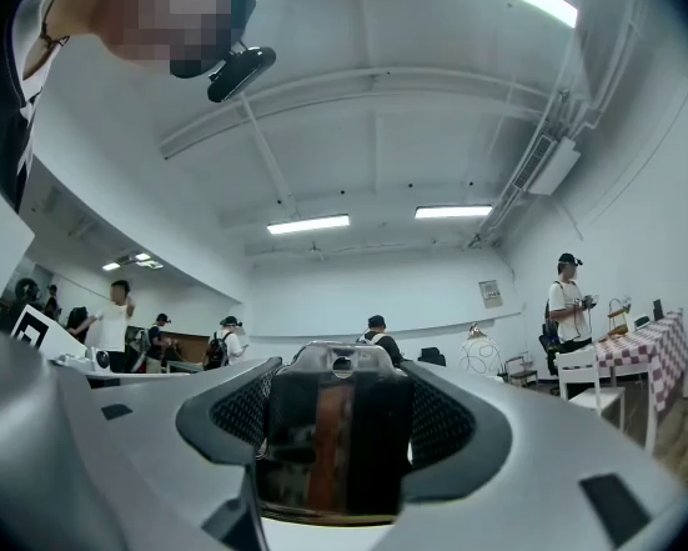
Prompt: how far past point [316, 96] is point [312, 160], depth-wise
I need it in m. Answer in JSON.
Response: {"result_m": 0.72}

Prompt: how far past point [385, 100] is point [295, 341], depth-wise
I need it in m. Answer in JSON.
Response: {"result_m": 1.89}

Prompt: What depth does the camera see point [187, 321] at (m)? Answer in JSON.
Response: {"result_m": 3.54}

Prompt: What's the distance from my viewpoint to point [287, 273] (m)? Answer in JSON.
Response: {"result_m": 3.77}

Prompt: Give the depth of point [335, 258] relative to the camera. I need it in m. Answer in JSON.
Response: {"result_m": 3.77}

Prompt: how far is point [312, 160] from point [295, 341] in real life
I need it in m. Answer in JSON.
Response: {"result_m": 3.01}

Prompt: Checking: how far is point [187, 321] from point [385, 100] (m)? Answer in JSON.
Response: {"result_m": 5.37}

